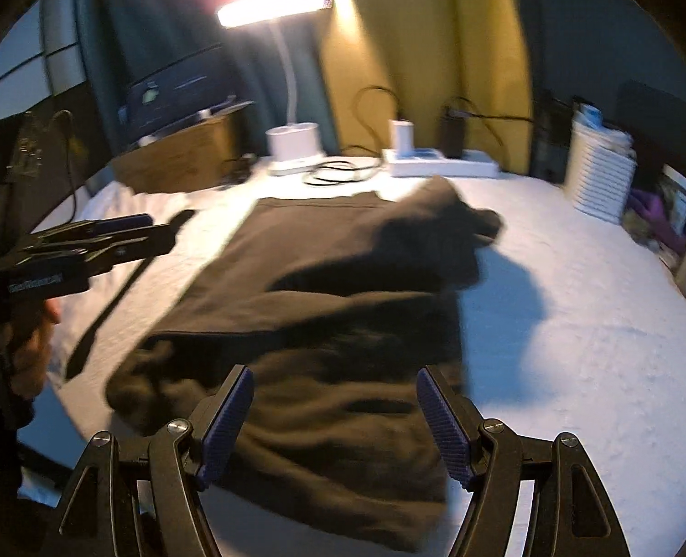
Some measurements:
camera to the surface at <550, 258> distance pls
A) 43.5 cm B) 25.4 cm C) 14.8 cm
B) 25.4 cm
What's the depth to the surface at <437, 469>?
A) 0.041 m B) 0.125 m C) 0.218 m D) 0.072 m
B) 0.125 m
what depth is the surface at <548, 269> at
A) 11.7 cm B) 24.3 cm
B) 24.3 cm
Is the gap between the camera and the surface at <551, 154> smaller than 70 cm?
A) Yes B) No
A) Yes
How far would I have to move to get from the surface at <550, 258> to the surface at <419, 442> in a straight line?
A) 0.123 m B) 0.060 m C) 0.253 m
C) 0.253 m
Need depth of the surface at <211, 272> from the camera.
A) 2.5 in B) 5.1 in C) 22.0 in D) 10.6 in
D) 10.6 in
